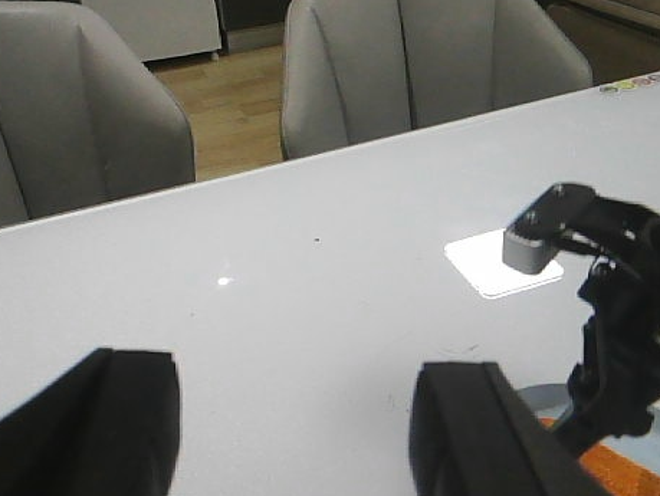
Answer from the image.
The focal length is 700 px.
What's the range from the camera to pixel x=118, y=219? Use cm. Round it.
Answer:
82 cm
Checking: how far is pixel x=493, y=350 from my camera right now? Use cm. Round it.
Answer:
61 cm
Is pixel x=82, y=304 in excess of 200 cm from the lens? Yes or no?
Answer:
no
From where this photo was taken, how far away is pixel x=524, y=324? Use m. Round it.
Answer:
0.64 m
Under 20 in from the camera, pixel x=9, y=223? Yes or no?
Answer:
no
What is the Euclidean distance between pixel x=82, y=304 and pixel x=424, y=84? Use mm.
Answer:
661 mm
